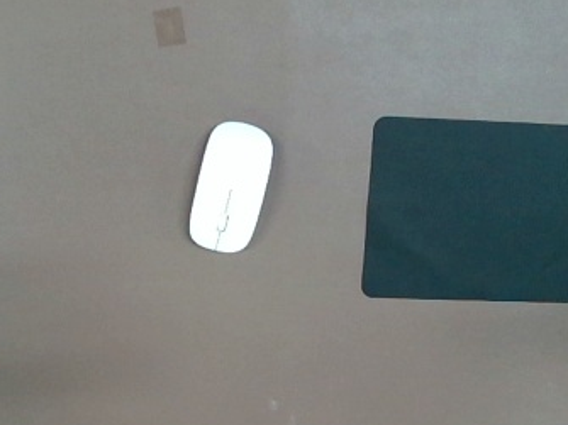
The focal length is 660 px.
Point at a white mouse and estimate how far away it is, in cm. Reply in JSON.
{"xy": [238, 158], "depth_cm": 56.2}
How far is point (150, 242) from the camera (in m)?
0.59
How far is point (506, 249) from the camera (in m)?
0.60
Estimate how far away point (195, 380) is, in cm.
61.1
